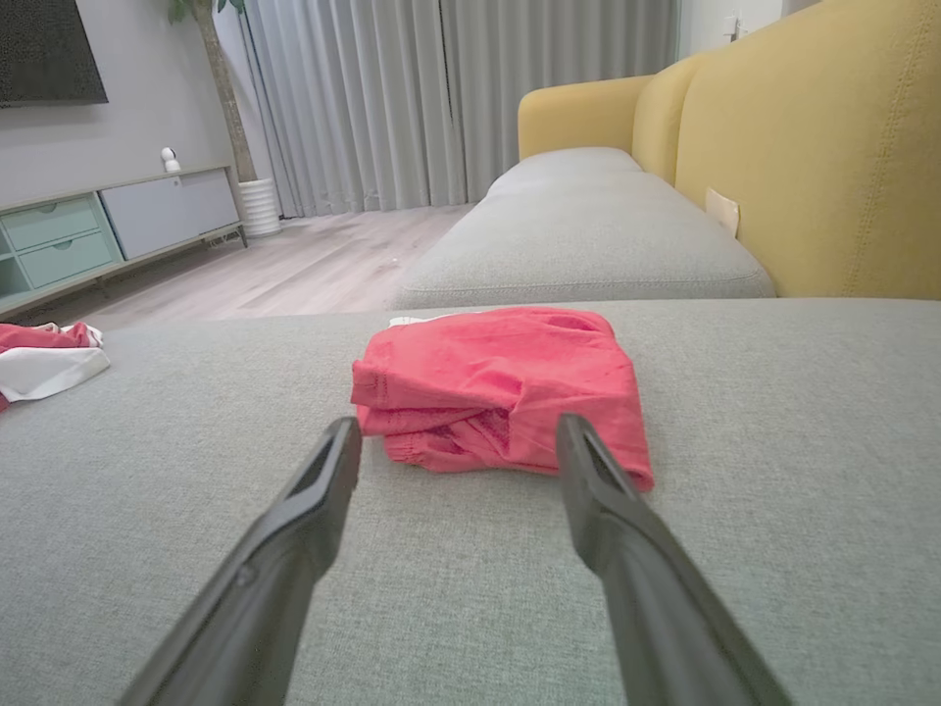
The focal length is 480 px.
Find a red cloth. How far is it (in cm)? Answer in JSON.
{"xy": [470, 378], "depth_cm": 25.6}
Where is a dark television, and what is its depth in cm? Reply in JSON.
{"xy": [4, 60], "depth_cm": 193.7}
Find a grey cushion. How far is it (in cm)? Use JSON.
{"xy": [863, 423], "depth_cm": 25.8}
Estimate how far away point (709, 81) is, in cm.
112.2
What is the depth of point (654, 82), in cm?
192.3
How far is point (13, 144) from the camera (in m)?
2.07
